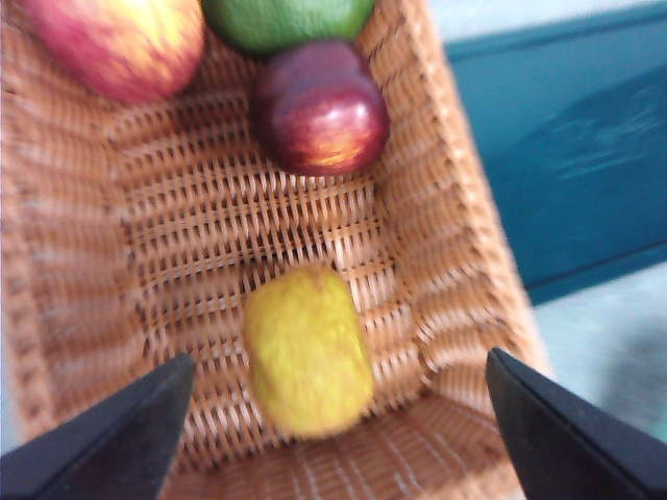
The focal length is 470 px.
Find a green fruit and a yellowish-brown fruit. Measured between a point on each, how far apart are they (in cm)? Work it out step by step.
Green fruit: at (287, 19), depth: about 21.9 cm
Yellowish-brown fruit: at (307, 353), depth: about 18.7 cm
Gap in the image plane: about 14.8 cm
Depth gap = 21.9 - 18.7 = 3.2 cm
Straight-line distance = sqrt(gap in the image plane^2 + depth gap^2) = sqrt(14.8^2 + 3.2^2) = 15.1 cm
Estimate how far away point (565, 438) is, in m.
0.085
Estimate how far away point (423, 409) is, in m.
0.229
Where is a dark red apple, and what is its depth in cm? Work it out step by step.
Location: (321, 107)
Opposite edges: (289, 49), (344, 172)
Size in the image = sqrt((344 - 289)^2 + (172 - 49)^2) = 135 px
Actual size: about 6.0 cm
Distance from the camera = focal length * actual size / size in the image = 470 * 6.0 / 135 = 20.9 cm
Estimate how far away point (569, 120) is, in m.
0.290
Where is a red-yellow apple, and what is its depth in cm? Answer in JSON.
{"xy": [116, 43], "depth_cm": 19.4}
